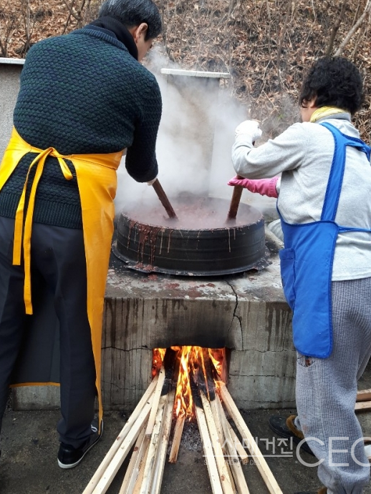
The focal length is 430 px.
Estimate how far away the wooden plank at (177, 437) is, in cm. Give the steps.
Opposite edges: (181, 416), (171, 463)
Real span ~ 33.0 cm
Span in pixels = sqrt((181 - 171)**2 + (463 - 416)**2) = 48 px
Depth = focal length * real span / span in pixels = 430 * 33.0 / 48 = 295.6 cm
